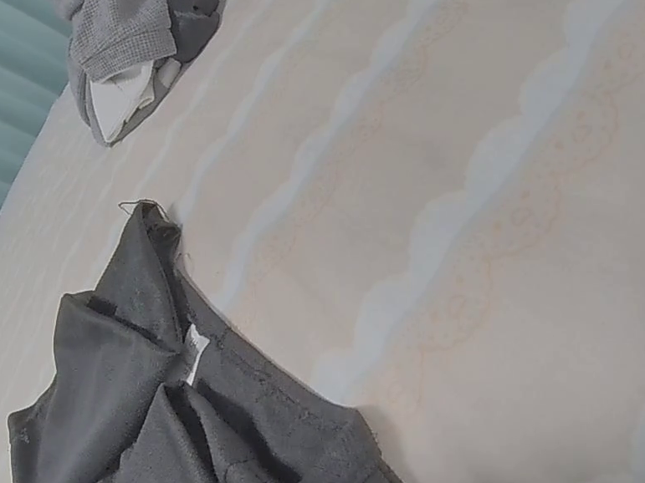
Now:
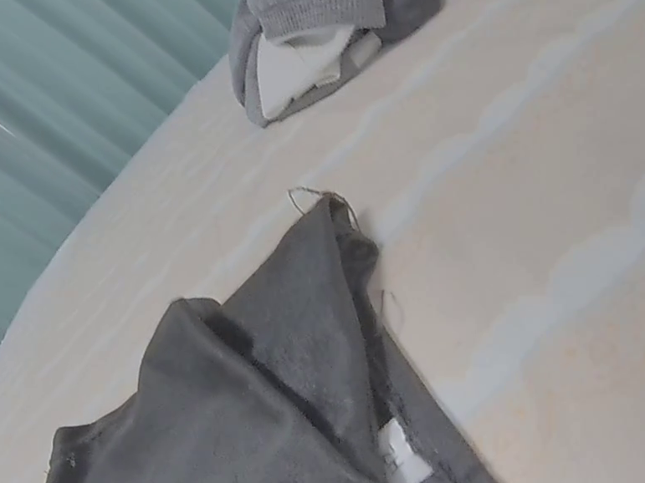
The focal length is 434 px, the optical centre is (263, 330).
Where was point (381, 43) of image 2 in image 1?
[180, 65]
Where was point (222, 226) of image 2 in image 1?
[93, 236]
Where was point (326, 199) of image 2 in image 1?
[141, 204]
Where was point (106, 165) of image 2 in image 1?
out of view
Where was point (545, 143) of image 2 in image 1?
[255, 137]
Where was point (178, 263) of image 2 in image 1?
[68, 273]
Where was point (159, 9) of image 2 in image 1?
[7, 37]
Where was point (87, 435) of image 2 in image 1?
[31, 414]
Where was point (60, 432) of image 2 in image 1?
[11, 418]
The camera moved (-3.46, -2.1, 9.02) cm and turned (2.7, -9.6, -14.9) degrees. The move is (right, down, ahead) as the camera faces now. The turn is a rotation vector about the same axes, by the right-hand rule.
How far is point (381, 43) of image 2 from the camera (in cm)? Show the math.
Match in image 1: (180, 65)
Lens distortion: too large to triangulate
Depth by eye ~ 25.2 cm
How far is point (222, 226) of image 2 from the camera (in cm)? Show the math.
Match in image 1: (93, 236)
Lens distortion: too large to triangulate
Depth by eye ~ 28.0 cm
